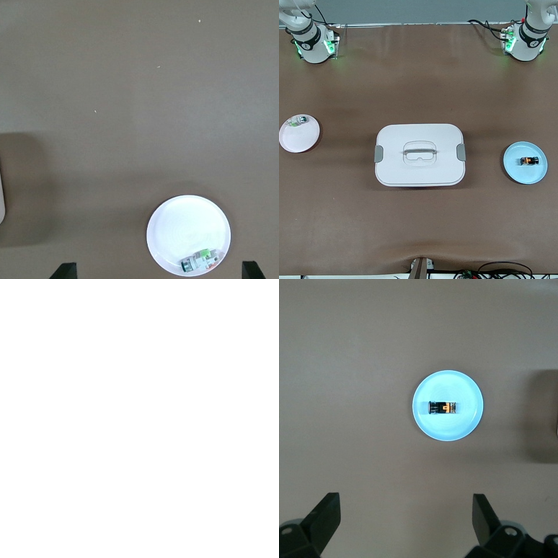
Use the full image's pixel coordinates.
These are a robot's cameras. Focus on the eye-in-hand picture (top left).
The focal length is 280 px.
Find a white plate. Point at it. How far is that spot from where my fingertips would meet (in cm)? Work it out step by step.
Where the fingertips would meet: at (160, 267), depth ≈ 16.4 cm
White plate: at (180, 229), depth ≈ 61.9 cm
Forward = object depth − fingertip depth = 61.9 − 16.4 = 45.5 cm
Right of the fingertips ≈ 1.6 cm
Down from the fingertips ≈ 8.2 cm
Total distance = √(forward² + right² + down²) = √(45.5² + 1.6² + 8.2²) = 46.3 cm
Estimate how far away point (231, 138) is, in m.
0.61
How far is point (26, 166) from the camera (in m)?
0.62
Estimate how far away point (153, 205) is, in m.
0.62
